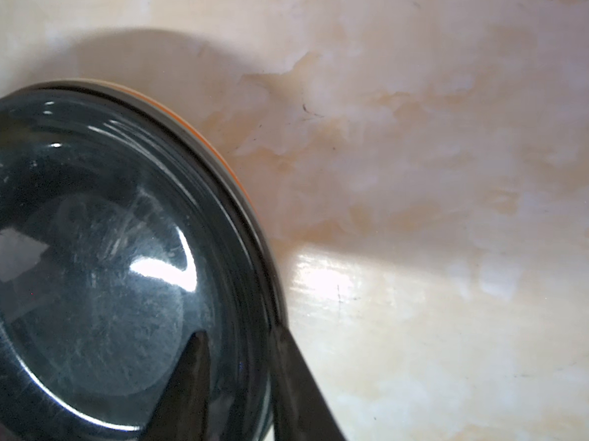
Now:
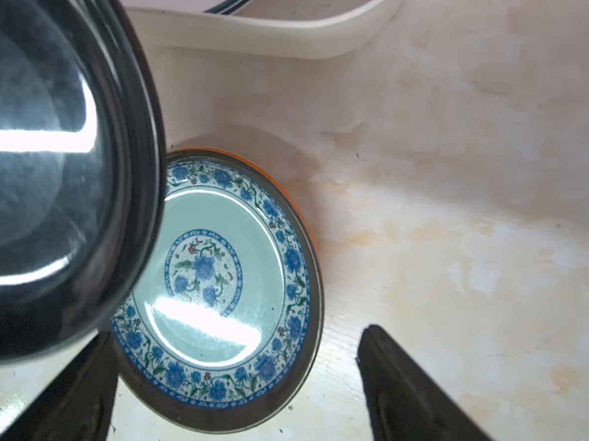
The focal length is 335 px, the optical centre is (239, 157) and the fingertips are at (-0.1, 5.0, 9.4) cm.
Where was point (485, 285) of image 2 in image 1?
[500, 287]
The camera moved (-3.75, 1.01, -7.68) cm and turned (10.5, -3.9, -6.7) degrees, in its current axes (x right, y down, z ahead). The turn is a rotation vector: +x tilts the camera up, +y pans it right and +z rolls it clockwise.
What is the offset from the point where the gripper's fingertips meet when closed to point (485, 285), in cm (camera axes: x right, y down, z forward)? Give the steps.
In image 1: (500, 287)
Lens distortion: small
With the camera's turn undone = (500, 287) rotated by (-10.5, 3.9, 6.7) degrees = (547, 413)
Disparity in y = 413 - 285 = 128 px
Pixels from centre = 413 - 157 = 256 px
Depth = (focal length * move down - pixels from centre * move ahead) / disparity = (335 * 1.01 - 256 * (-7.68)) / 128 = (338.35 - (-1966.08)) / 128 = 2304.43 / 128 = 18.0 cm
Right of the camera: about 13.3 cm
Down from the camera: about 6.5 cm
From the fingertips = (right, down, depth) - fingertips = (13.3, 6.5, 18.0) - (-0.1, 5.0, 9.4) = (13.4, 1.5, 8.6) cm
Is that point where the fingertips would close? no
